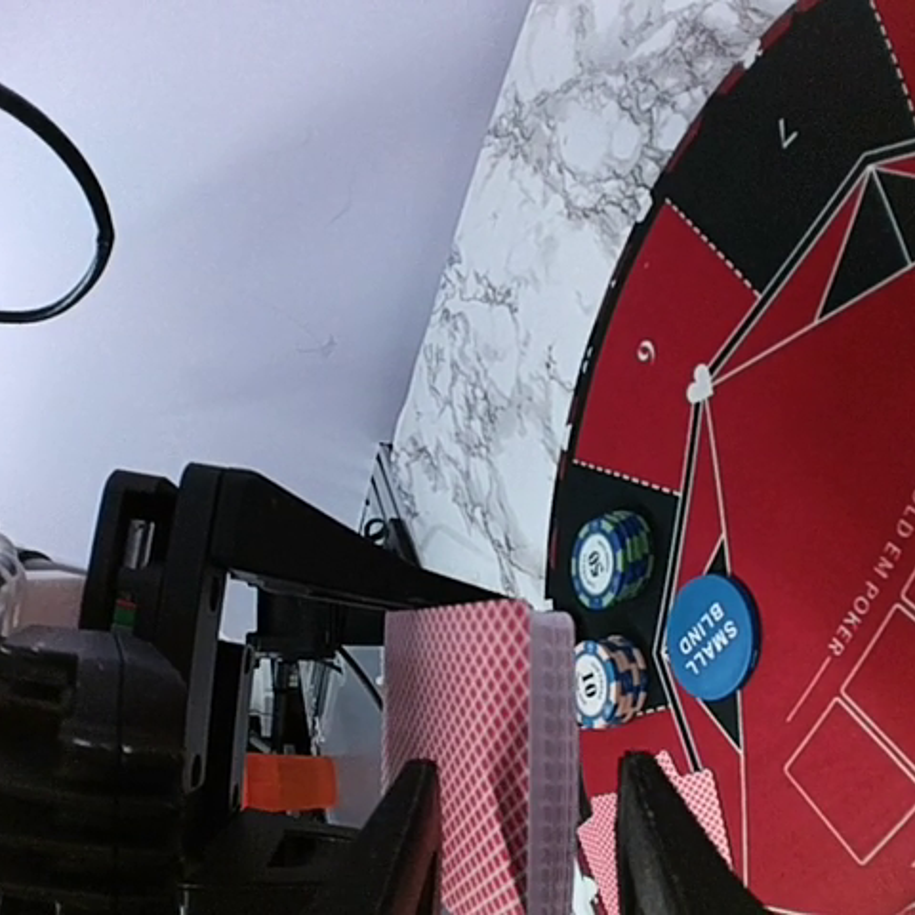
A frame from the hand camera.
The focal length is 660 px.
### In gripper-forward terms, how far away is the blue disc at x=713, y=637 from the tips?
11.7 centimetres ahead.

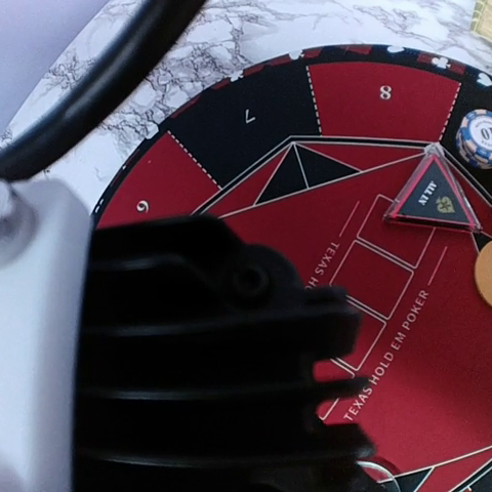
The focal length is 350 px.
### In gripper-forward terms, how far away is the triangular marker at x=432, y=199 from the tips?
13.4 centimetres ahead.

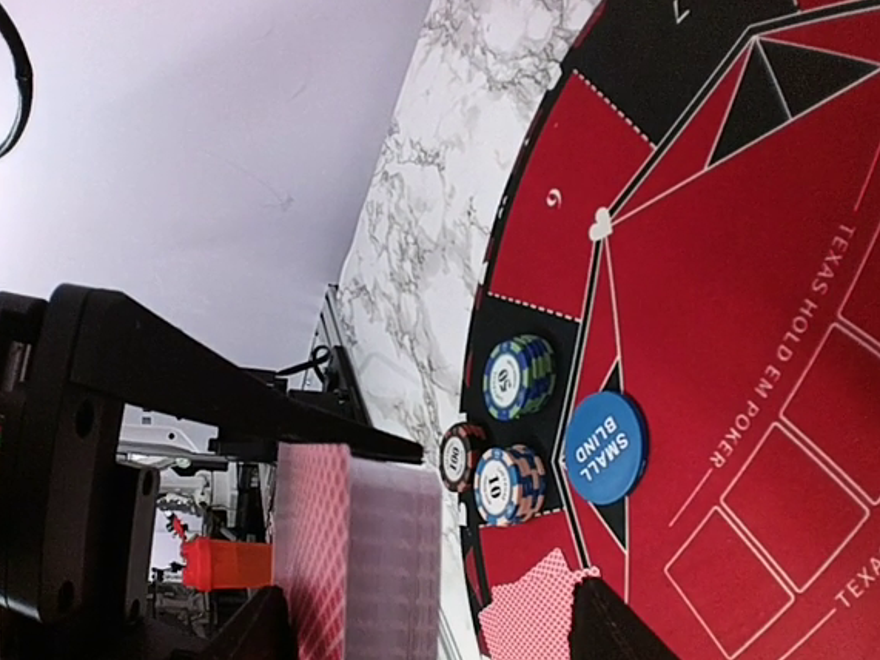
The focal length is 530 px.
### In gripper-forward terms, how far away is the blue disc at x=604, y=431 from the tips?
11.5 centimetres ahead.

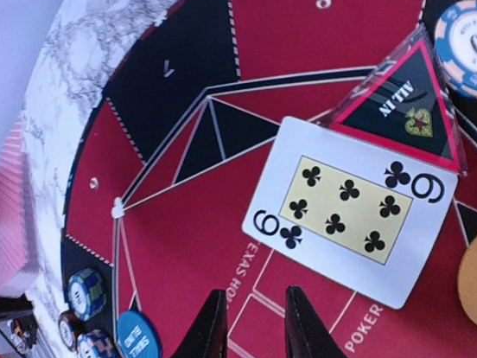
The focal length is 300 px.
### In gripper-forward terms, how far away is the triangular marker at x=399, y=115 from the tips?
5.0 centimetres ahead.

